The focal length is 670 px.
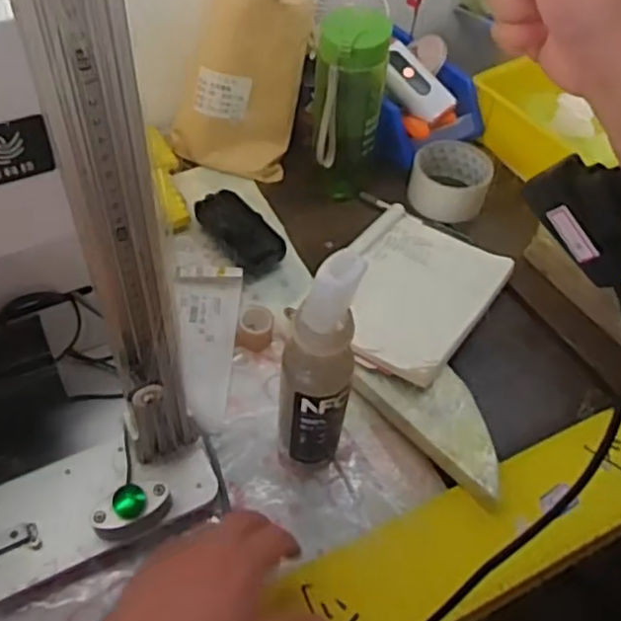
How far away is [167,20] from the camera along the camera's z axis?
2.421 ft

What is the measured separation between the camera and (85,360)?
57.2cm

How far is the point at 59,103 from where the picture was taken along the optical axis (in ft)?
0.889

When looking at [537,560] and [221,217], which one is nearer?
[537,560]

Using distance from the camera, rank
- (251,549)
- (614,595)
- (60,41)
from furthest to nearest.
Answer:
(614,595)
(251,549)
(60,41)

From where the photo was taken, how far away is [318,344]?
433 millimetres

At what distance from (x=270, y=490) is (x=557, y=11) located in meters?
0.393

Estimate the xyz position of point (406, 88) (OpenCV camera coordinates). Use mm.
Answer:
(106, -246, 743)

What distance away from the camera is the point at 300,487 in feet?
1.814

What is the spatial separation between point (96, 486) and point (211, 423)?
0.109 m

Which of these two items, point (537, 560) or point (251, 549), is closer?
point (251, 549)

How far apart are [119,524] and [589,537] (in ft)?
1.138

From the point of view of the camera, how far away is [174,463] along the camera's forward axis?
53.5 cm

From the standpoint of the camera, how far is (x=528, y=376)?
0.622m

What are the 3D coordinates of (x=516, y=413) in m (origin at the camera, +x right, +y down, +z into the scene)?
(0.176, 0.088, 0.587)

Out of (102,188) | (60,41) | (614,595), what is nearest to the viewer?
(60,41)

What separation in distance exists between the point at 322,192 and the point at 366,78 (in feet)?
0.482

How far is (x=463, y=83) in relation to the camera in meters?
0.785

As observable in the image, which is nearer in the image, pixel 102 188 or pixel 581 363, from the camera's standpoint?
pixel 102 188

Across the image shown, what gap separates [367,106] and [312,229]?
5.69 inches

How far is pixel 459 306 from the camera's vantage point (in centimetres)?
63.6

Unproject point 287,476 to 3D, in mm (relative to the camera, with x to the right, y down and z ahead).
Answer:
(-19, 136, 555)

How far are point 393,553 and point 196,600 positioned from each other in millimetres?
173
